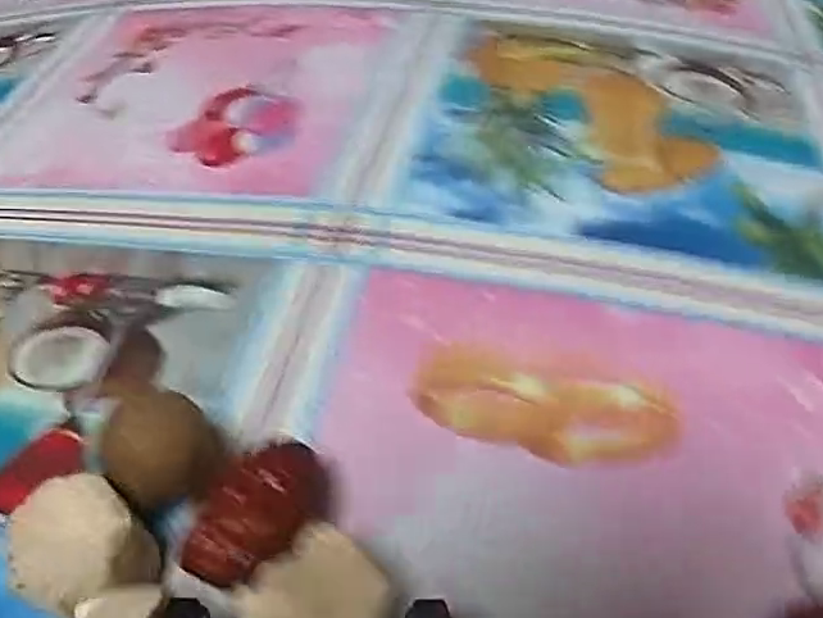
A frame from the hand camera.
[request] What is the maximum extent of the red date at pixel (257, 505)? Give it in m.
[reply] My estimate is 0.031 m.
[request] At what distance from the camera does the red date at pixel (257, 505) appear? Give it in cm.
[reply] About 13.3 cm.
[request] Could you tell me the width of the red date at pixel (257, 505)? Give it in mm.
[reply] The red date at pixel (257, 505): about 18 mm.
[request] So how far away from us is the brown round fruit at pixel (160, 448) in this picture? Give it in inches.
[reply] Roughly 5.5 in.
